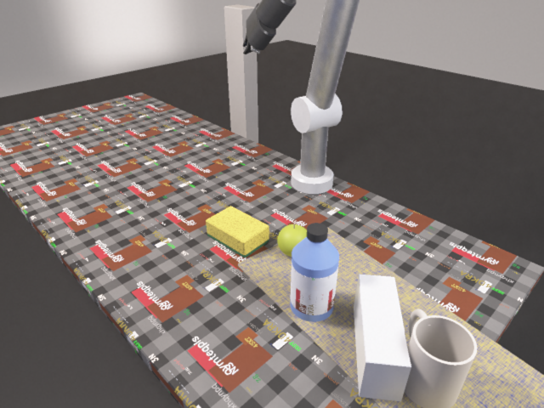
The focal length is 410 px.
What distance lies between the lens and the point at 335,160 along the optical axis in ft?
9.381

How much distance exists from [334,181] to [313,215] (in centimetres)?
16.2

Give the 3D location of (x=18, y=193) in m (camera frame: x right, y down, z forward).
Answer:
(-0.594, -0.025, 0.951)

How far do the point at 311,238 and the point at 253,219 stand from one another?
24.4cm

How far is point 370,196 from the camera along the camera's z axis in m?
0.939

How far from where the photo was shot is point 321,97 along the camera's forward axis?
82.9 cm

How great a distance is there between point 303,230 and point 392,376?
1.006ft

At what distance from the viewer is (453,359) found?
531mm

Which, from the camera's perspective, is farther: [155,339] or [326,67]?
[326,67]

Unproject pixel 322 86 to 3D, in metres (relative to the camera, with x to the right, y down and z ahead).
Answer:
(0.101, -0.235, 0.812)

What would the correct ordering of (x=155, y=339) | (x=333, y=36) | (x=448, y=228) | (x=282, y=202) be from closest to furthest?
(x=155, y=339) < (x=333, y=36) < (x=448, y=228) < (x=282, y=202)

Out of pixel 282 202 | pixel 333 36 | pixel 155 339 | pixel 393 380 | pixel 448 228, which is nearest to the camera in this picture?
pixel 393 380

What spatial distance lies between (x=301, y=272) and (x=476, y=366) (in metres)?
0.272

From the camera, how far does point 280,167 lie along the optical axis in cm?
106.4

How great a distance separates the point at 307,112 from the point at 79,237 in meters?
0.525

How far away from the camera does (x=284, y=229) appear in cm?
74.1

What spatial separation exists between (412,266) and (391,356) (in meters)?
0.279

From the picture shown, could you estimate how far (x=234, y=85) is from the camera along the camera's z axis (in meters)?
1.801

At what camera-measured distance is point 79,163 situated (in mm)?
1080

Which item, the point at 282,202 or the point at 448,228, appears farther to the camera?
the point at 282,202

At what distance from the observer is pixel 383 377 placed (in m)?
0.495

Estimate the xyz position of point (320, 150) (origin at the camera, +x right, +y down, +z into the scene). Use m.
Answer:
(0.107, -0.119, 0.908)

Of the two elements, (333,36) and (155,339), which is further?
(333,36)
